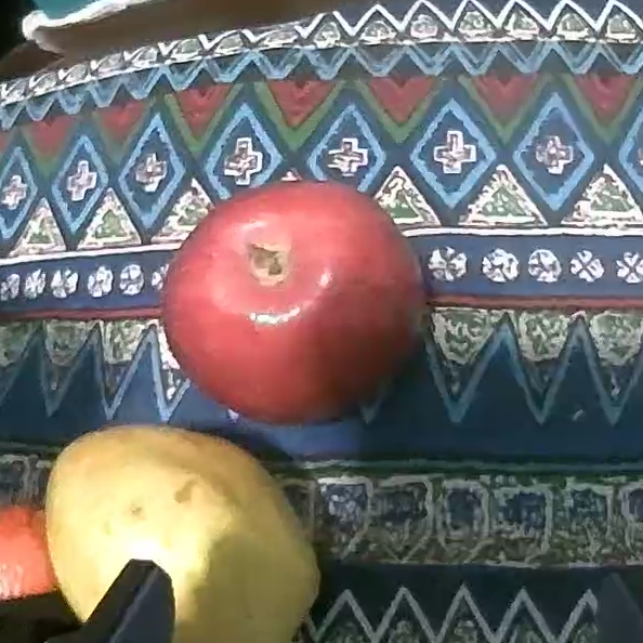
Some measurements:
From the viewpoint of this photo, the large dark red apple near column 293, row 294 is sixteen centimetres away.
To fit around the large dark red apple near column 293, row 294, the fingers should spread seven centimetres.
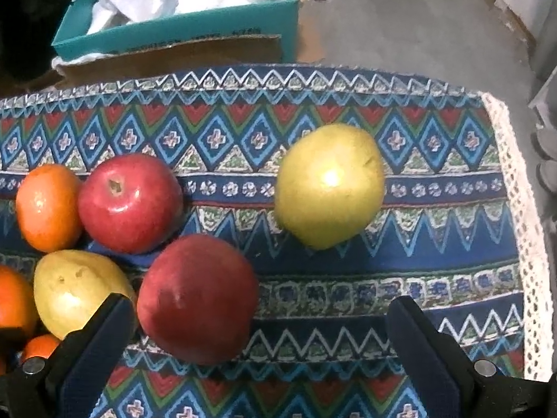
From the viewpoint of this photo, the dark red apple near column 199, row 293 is fifteen centimetres away.
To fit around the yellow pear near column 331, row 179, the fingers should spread six centimetres.
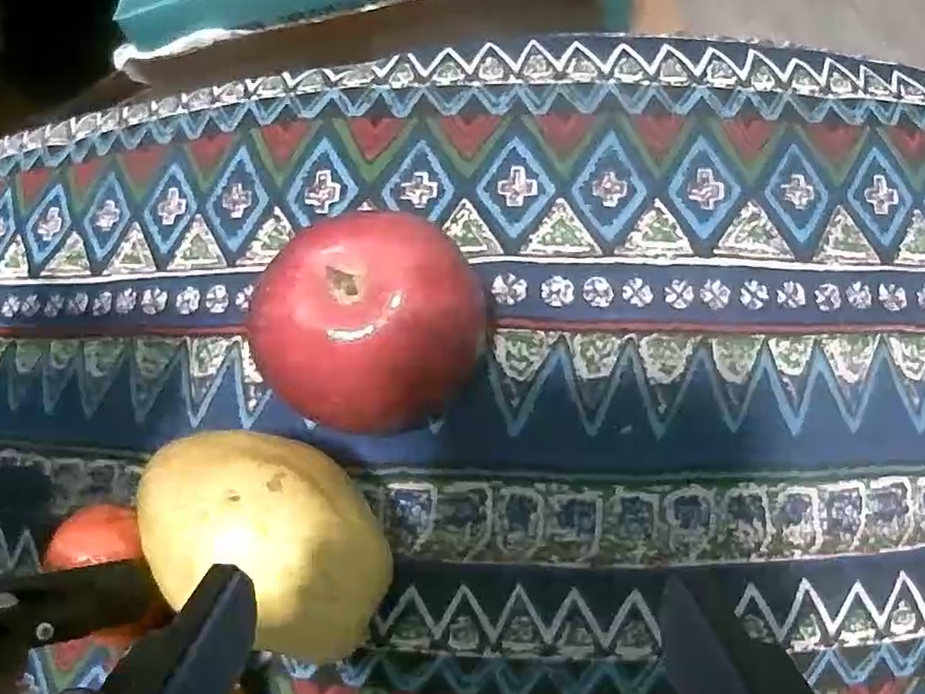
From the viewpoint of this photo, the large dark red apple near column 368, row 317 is seventeen centimetres away.
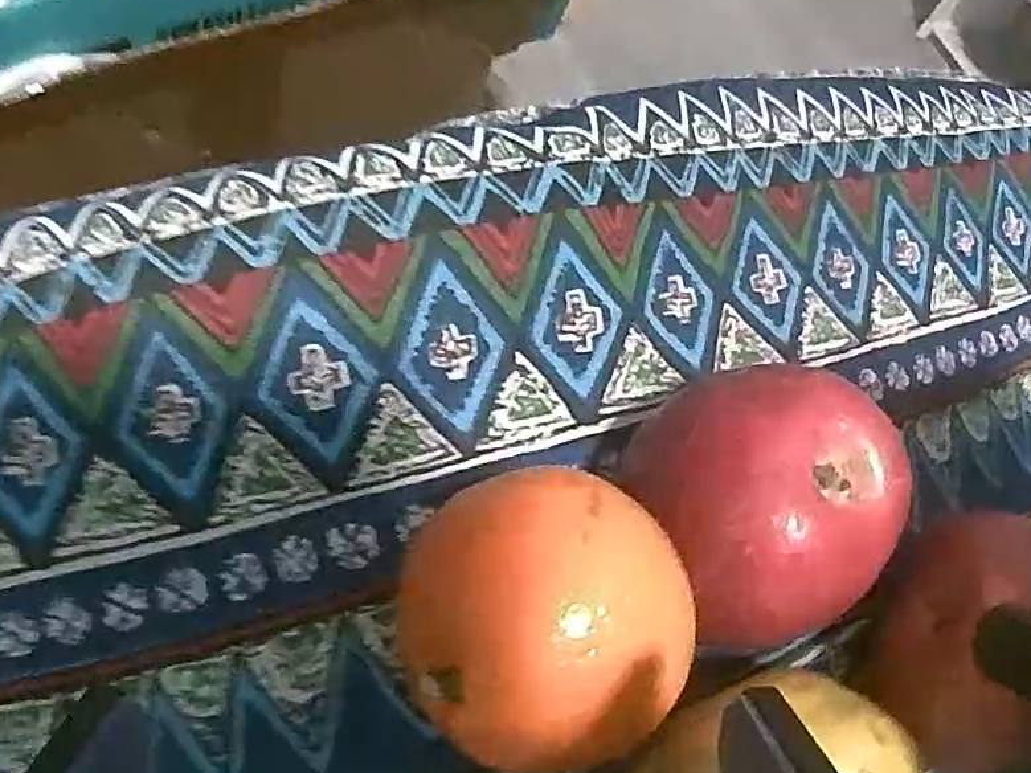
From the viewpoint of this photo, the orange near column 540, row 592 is fourteen centimetres away.
